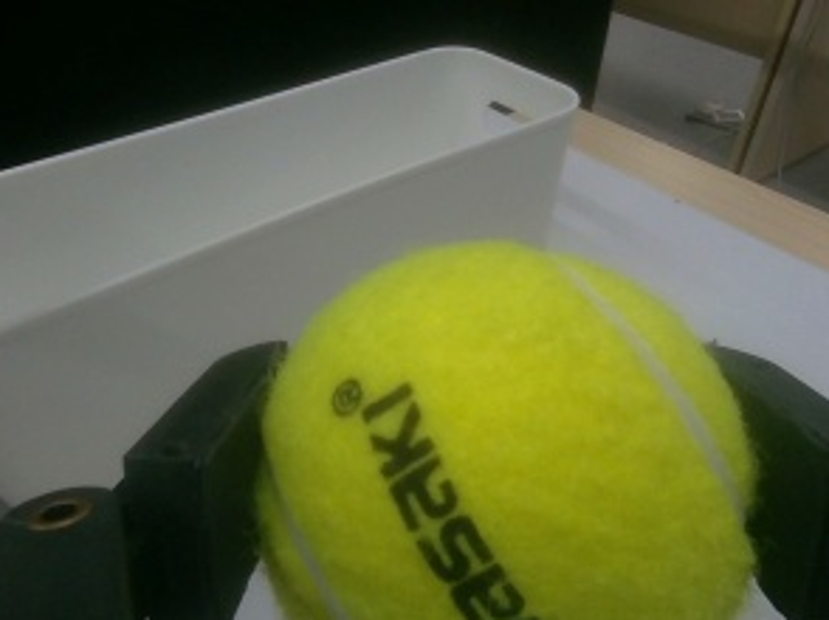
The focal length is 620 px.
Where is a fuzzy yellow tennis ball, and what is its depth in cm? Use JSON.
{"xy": [506, 480], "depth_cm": 5.8}
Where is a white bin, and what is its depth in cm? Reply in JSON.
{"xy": [167, 204], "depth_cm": 26.8}
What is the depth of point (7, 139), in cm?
97.1
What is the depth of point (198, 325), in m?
0.21
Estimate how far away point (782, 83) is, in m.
1.48
